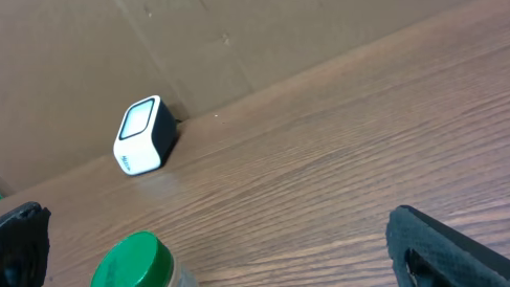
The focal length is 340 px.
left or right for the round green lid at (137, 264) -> Looks like left.
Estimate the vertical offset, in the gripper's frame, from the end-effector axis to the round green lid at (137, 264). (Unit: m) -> Move 0.163 m down.
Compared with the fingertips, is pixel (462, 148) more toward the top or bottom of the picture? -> Pixel (462, 148) is closer to the top edge than the fingertips.
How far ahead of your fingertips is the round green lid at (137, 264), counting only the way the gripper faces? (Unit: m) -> Roughly 0.118 m.
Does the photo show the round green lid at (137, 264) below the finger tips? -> Yes.
